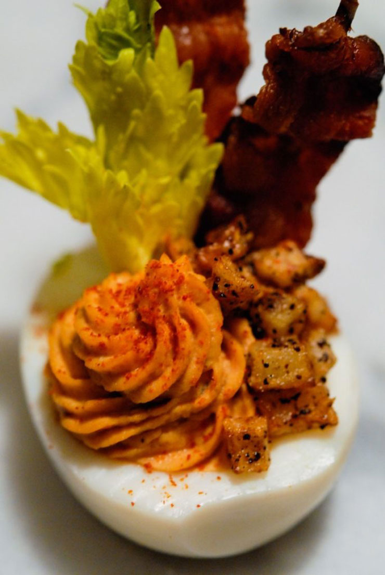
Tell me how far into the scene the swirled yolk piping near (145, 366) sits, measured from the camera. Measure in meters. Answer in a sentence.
In this image, the depth of the swirled yolk piping near (145, 366) is roughly 0.118 m.

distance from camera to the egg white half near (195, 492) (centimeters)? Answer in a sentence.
Looking through the camera, the egg white half near (195, 492) is about 12.0 cm away.

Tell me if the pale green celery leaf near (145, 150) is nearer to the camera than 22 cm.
Yes

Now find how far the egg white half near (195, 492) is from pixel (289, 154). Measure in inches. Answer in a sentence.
Between pixel (289, 154) and the egg white half near (195, 492), the distance is 1.8 in.

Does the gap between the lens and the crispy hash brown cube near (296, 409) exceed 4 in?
Yes

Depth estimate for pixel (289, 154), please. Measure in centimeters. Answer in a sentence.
The depth of pixel (289, 154) is 13.3 cm.

